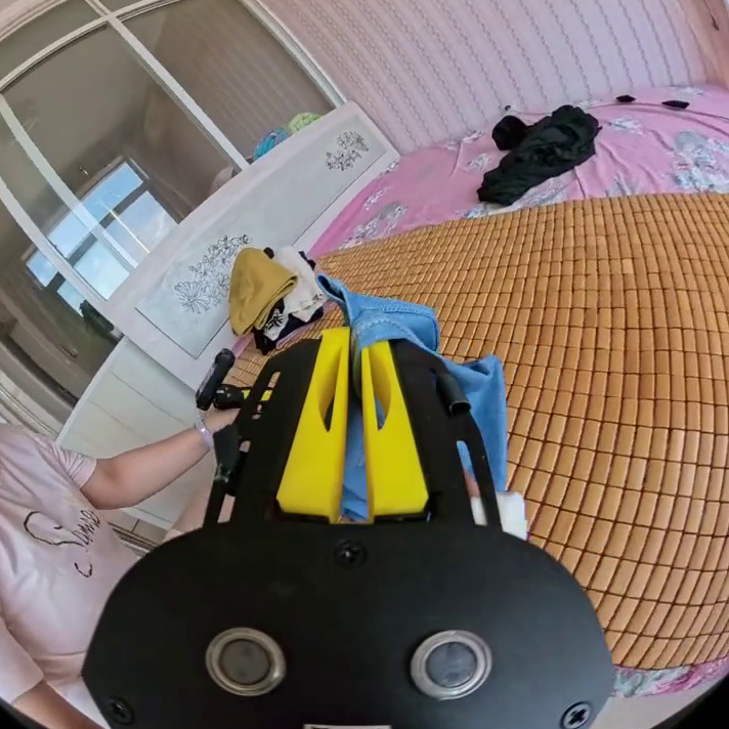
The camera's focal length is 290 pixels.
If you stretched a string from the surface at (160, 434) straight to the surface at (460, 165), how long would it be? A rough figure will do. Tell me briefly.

Somewhere around 185cm.

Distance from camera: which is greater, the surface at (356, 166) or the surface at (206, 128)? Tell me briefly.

Farther: the surface at (356, 166)

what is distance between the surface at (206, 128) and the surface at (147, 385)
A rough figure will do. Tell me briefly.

I'd say 125cm.

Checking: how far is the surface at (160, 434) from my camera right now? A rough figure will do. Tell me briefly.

The surface at (160, 434) sits about 115cm away.

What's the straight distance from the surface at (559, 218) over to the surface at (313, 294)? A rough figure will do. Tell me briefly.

Roughly 69cm in a straight line.

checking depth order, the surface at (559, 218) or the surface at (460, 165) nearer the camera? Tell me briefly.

The surface at (559, 218), I think.

